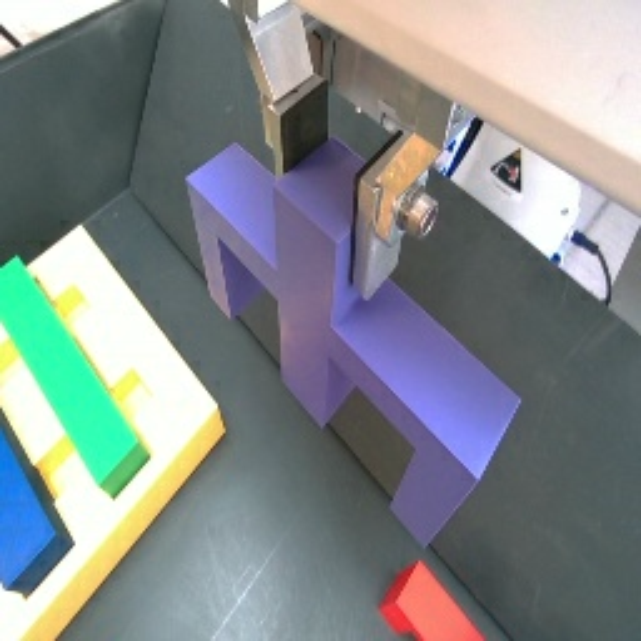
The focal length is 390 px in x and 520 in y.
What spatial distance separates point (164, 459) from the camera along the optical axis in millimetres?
326

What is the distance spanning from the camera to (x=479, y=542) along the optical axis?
0.33m

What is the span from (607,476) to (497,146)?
253mm

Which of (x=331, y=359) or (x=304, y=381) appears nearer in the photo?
(x=331, y=359)

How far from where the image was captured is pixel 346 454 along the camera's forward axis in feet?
1.29

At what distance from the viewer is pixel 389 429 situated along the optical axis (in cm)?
36.4

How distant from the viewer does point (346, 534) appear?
0.36m

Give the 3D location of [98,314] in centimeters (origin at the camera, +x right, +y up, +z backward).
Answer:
(-21.0, 0.4, -38.0)

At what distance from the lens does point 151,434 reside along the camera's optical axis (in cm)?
33.4

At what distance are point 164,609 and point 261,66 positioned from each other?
33.9 cm

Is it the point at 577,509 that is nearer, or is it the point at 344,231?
the point at 344,231

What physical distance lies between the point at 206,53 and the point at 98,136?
157 mm

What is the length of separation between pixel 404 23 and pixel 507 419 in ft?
0.34

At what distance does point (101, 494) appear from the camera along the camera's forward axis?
31.3 cm

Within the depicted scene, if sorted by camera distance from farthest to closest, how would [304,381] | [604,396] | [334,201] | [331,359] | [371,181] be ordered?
[604,396], [304,381], [331,359], [334,201], [371,181]

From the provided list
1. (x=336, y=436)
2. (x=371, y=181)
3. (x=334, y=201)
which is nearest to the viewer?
(x=371, y=181)

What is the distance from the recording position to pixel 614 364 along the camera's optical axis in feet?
0.91

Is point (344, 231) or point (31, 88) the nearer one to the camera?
point (344, 231)

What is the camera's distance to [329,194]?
13.3cm

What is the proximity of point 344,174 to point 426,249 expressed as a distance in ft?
0.71

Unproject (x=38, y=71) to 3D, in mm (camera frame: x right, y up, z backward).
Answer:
(-289, 196, -407)

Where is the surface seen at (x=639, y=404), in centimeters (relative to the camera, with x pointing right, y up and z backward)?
(23.1, -4.5, -27.4)

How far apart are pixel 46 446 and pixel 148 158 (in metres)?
0.29
